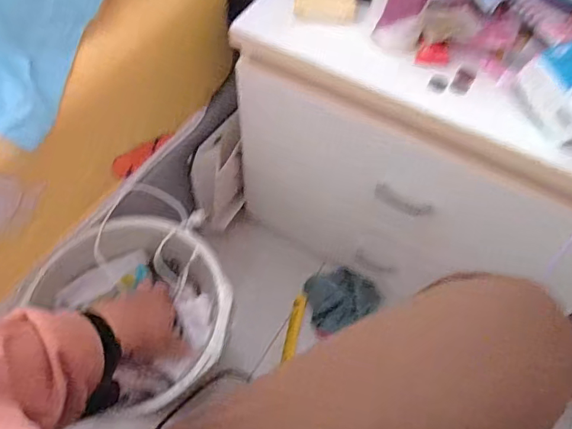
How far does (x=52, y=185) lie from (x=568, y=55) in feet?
1.838

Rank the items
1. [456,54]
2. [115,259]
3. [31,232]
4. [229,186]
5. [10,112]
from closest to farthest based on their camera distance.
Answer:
[10,112]
[456,54]
[31,232]
[115,259]
[229,186]

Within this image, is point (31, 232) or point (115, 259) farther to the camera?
point (115, 259)

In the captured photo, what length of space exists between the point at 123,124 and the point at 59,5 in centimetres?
16.4

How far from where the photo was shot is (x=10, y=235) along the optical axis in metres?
0.532

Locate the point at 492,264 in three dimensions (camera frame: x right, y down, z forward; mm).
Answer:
(247, 59, 559)

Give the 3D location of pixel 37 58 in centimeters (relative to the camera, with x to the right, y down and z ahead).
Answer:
(-25.2, -15.9, 46.7)

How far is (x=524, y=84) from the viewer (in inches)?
17.83

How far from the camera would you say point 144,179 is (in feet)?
2.248

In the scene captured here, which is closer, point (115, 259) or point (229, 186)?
point (115, 259)

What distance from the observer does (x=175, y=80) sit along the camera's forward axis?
660 millimetres

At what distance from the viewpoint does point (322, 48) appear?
59.5 centimetres

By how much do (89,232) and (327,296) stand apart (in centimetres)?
42.2

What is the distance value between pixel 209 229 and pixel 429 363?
0.533 m

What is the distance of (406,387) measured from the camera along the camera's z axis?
372 mm

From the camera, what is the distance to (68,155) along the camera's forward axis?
0.534 m

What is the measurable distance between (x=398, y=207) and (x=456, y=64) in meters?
0.206

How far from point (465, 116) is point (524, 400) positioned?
32.2cm

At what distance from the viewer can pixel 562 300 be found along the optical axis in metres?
0.527

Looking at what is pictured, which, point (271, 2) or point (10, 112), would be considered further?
point (271, 2)

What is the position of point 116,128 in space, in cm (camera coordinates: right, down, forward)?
(-21.6, -11.1, 59.3)

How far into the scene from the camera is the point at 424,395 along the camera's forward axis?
36.6 cm

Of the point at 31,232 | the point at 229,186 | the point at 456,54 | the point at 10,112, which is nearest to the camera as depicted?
the point at 10,112
